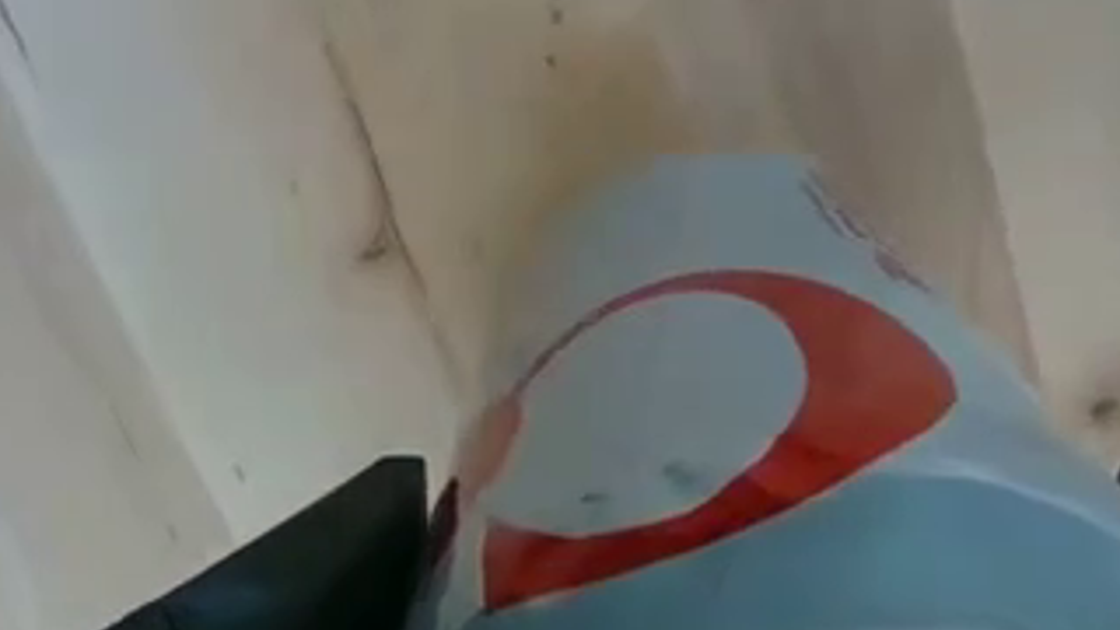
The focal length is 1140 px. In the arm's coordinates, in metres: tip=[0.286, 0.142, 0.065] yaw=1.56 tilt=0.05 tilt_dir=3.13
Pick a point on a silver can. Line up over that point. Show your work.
Silver can: at (799, 586)
Going straight down, the gripper lands at: (813, 521)
Gap right in the image ≈ -0.005 m
Gap up in the image ≈ 0.016 m, after correcting for the viewing angle (in raw pixels, the point is below the landing spot)
Image right, in the arm's axes = (cos(yaw), sin(yaw)) = (cos(1.56), sin(1.56)) = (0.011, 1.000)
Image up, in the arm's axes = (-sin(yaw), cos(yaw)) = (-1.000, 0.011)
Move = gap right × image right + gap up × image up = -0.005 × (0.011, 1.000) + 0.016 × (-1.000, 0.011) = (-0.016, -0.005) m
New position = tip + move = (0.286, 0.142) + (-0.016, -0.005) = (0.270, 0.137) m
Length of the move = √((-0.016)² + (-0.005)²) = 0.017 m
Lined up before moving (within 0.02 m)? 0.017 < 0.02, so yes
